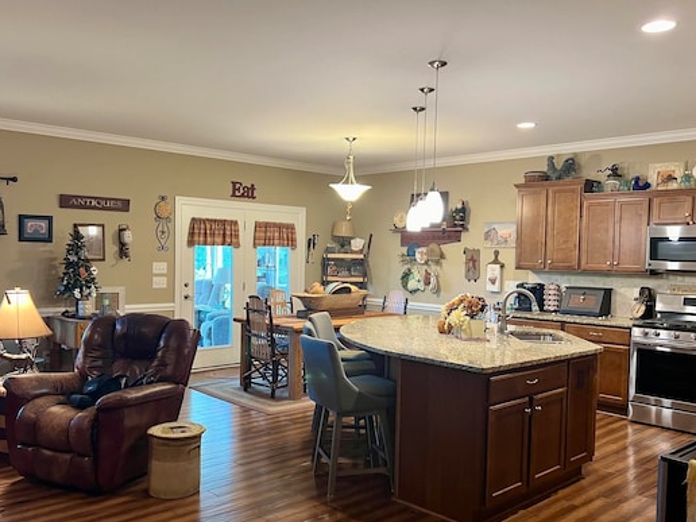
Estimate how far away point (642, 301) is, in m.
6.043
